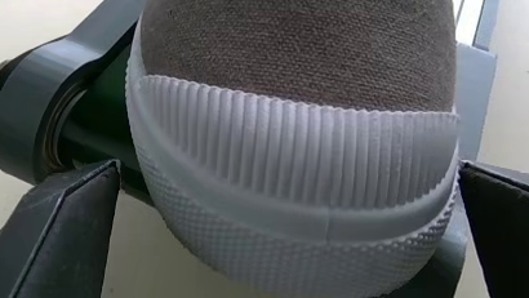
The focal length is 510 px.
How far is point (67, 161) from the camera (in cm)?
11.6
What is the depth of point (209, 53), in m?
0.08
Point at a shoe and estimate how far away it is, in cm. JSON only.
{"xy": [290, 84], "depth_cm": 7.8}
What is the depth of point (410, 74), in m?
0.08
